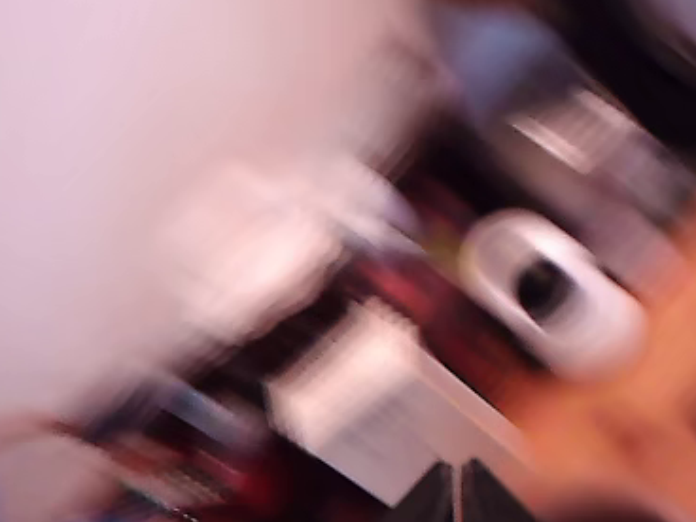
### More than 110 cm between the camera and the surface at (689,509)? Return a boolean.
False

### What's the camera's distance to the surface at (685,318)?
Approximately 57 cm.

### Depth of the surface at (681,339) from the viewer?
Approximately 56 cm.

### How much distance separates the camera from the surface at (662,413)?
Approximately 53 cm.

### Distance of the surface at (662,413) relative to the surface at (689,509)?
Approximately 7 cm.

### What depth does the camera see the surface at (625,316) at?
Approximately 60 cm.

